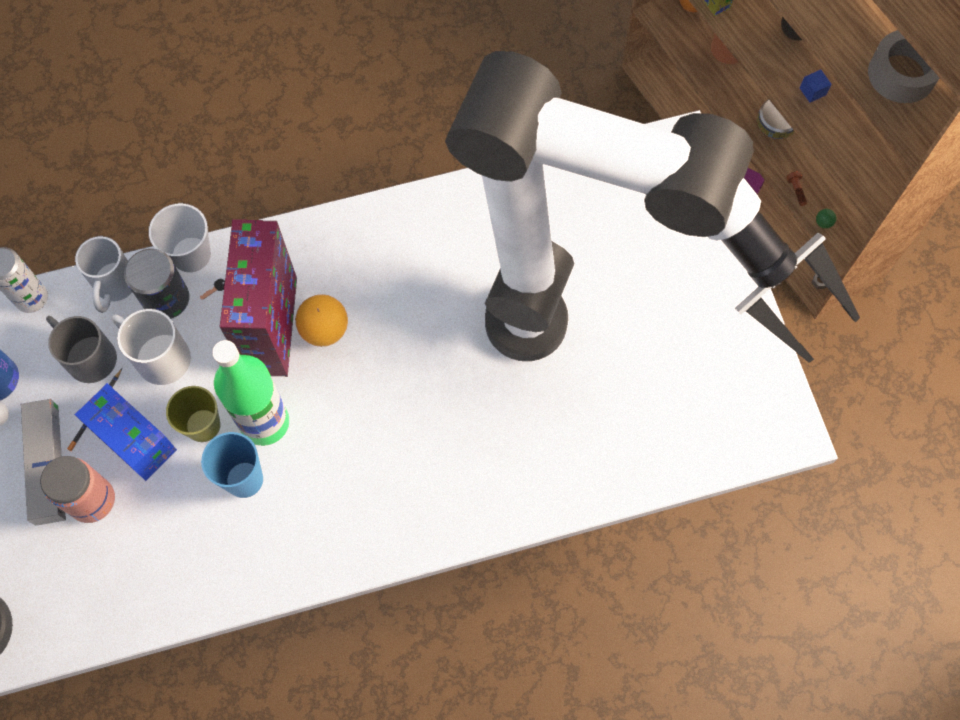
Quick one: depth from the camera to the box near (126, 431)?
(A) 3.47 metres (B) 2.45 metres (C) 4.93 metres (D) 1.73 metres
(D)
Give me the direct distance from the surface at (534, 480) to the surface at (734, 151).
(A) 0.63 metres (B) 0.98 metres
(A)
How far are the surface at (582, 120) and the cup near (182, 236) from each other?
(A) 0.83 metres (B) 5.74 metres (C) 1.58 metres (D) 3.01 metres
(A)
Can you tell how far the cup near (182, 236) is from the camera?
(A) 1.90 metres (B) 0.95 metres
(A)
